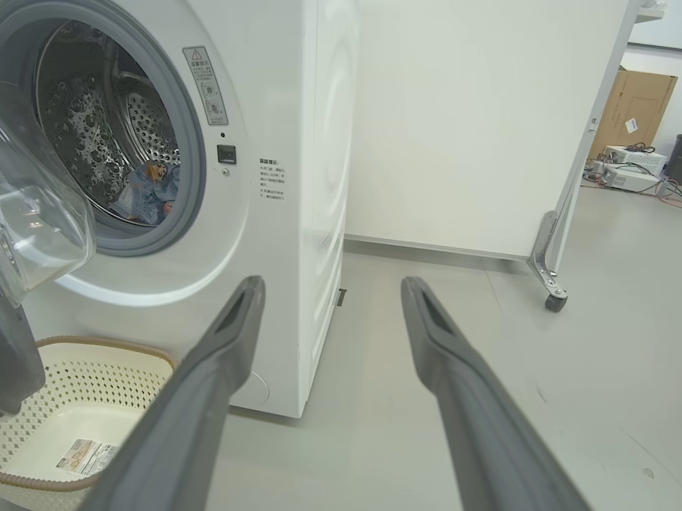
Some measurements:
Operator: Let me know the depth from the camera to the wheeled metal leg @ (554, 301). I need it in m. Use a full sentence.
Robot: From where the picture was taken, the wheeled metal leg @ (554, 301) is about 0.965 m away.
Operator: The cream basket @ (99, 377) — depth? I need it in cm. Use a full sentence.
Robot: The distance between the lens and the cream basket @ (99, 377) is 55.4 cm.
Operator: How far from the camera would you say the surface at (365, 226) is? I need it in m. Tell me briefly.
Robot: The surface at (365, 226) sits 1.115 m from the camera.
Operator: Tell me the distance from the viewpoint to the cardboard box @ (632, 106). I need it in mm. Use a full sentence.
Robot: In this image, the depth of the cardboard box @ (632, 106) is roughly 2792 mm.
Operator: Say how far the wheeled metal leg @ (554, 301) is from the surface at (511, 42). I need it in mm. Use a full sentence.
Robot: The 3D distance between the wheeled metal leg @ (554, 301) and the surface at (511, 42) comes to 663 mm.
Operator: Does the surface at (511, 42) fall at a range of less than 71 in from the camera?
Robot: yes
